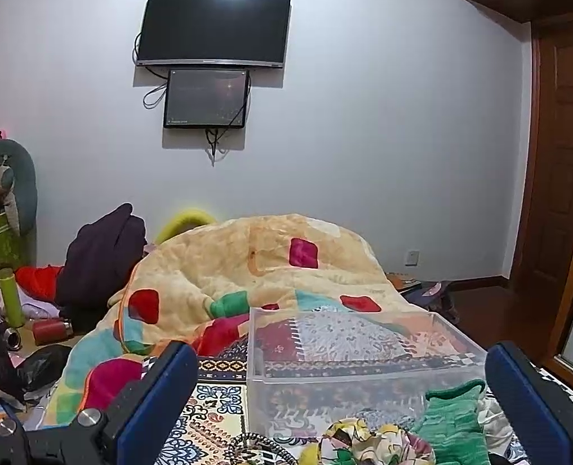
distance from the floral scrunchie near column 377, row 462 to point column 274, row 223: 0.84 meters
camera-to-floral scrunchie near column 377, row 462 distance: 0.20 meters
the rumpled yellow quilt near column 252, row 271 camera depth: 0.89 meters
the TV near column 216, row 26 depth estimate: 1.44 meters
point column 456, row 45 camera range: 1.74 meters
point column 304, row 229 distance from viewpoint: 1.01 meters
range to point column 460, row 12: 1.68 meters
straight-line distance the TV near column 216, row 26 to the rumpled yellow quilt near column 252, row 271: 1.25 meters
